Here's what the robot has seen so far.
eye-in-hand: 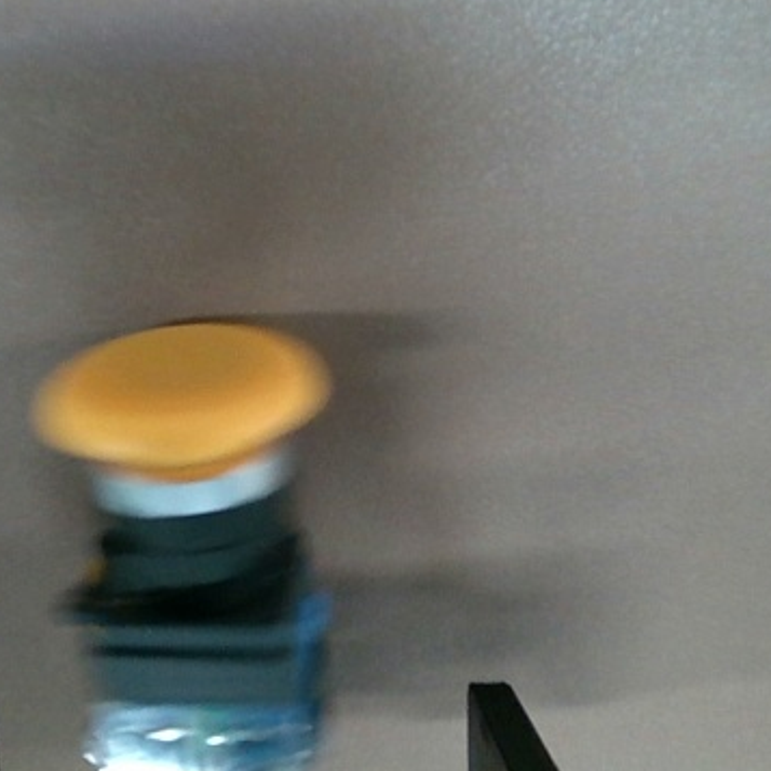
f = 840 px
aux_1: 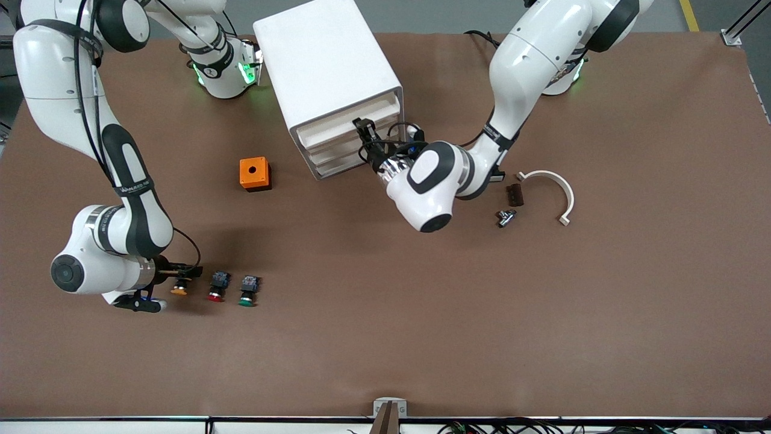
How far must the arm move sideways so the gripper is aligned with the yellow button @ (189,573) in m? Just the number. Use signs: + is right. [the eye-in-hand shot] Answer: -0.004
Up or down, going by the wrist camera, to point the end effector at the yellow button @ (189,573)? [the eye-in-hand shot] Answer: up
